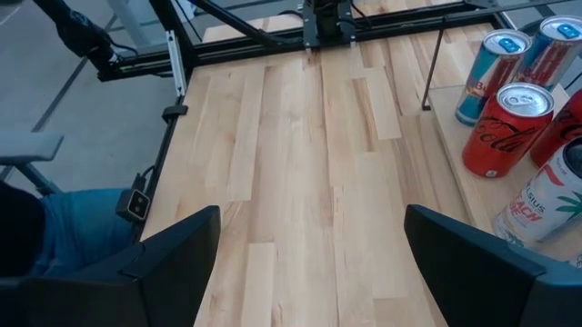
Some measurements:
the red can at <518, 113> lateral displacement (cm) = 24 to the right
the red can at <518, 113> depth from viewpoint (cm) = 31
